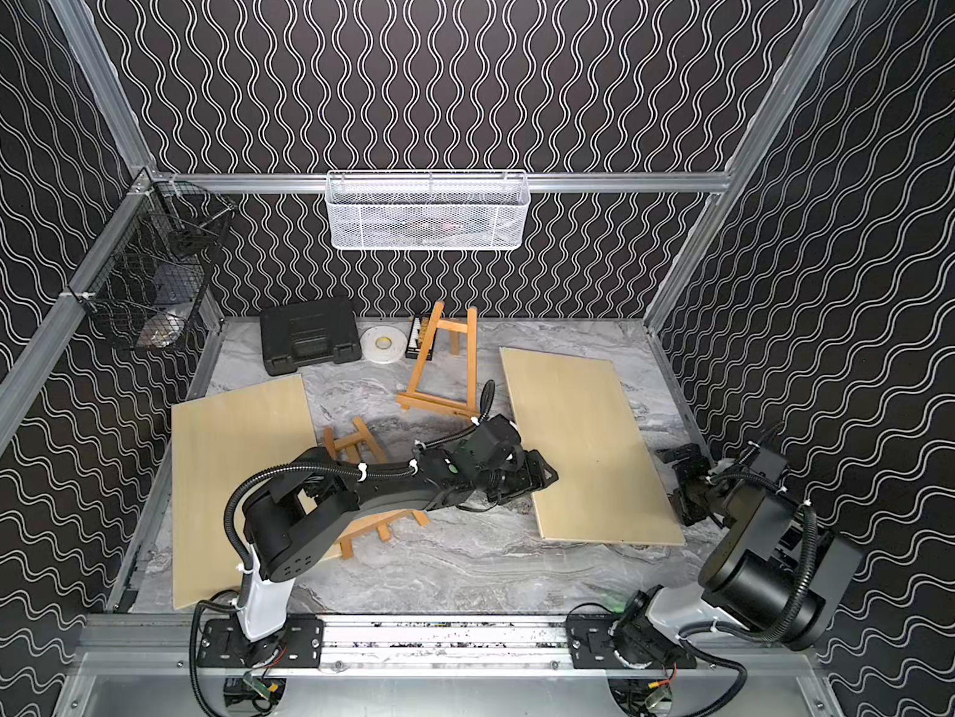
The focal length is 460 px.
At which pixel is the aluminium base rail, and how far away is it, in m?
(510, 665), 0.752 m
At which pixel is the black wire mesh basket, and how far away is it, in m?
(145, 285), 0.958 m
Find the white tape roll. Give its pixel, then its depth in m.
(380, 344), 1.169 m
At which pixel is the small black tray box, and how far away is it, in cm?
(412, 341), 116.1 cm
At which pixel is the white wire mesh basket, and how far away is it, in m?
(451, 210), 1.041 m
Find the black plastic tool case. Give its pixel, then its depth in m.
(296, 335), 1.134 m
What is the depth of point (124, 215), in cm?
85.0
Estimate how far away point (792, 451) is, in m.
0.793
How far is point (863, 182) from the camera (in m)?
0.670
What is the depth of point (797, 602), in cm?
39.8
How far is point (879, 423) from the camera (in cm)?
63.9
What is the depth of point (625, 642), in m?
0.713
